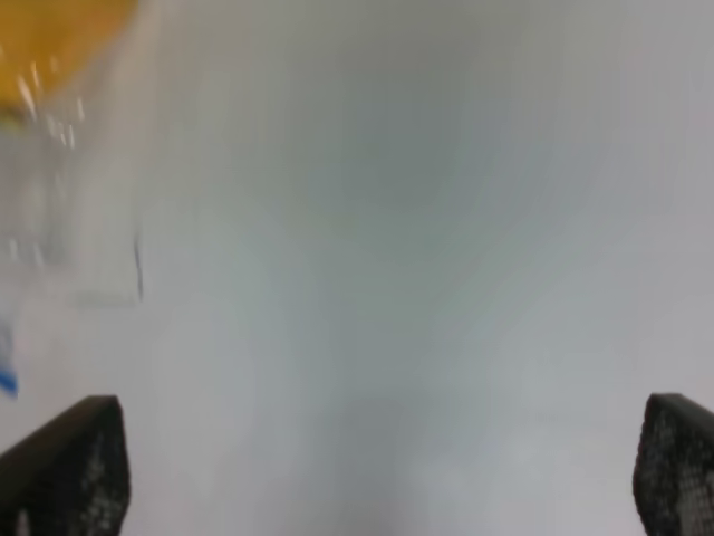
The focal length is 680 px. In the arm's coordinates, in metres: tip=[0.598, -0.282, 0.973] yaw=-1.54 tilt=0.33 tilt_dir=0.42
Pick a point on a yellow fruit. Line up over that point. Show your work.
Yellow fruit: pixel (50, 46)
Going straight down, the gripper lands at: (406, 289)
Error right in the image ≈ -0.160 m
Error up in the image ≈ 0.112 m
Image right, in the arm's axes = (cos(yaw), sin(yaw)) = (cos(-1.54), sin(-1.54)) = (0.031, -1.000)
Image up, in the arm's axes = (-sin(yaw), cos(yaw)) = (1.000, 0.031)
Move = error right × image right + error up × image up = -0.160 × (0.031, -1.000) + 0.112 × (1.000, 0.031) = (0.107, 0.163) m
New position = tip + move = (0.598, -0.282) + (0.107, 0.163) = (0.705, -0.119) m
Distance to move = √(0.107² + 0.163²) = 0.195 m
Already lined up (within 0.02 m)? 0.195 ≥ 0.02, so no
